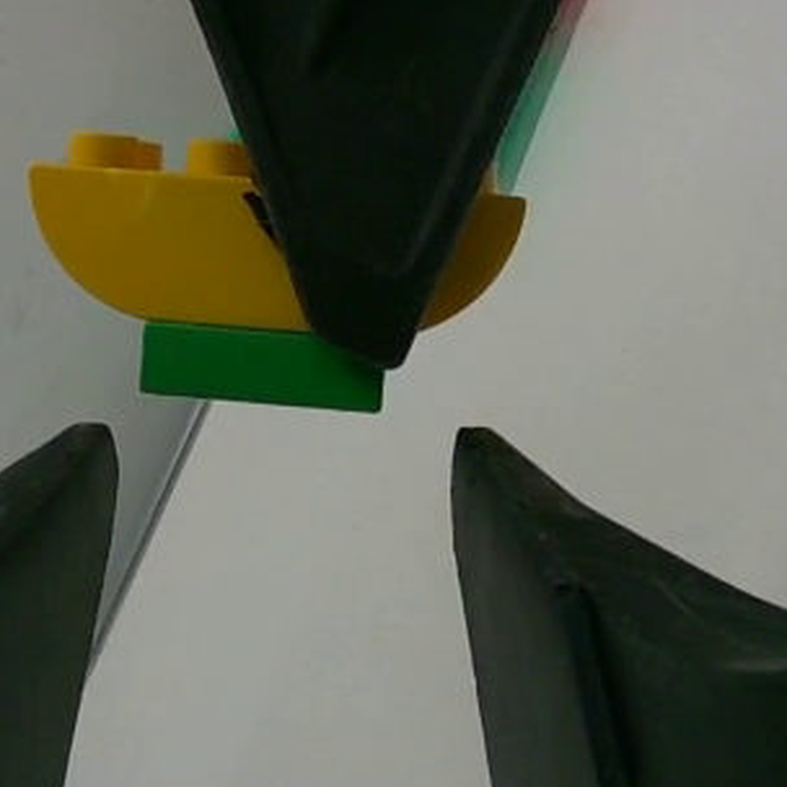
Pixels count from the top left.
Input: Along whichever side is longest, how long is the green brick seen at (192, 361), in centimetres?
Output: 3 centimetres.
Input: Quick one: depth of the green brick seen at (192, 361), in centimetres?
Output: 13 centimetres.
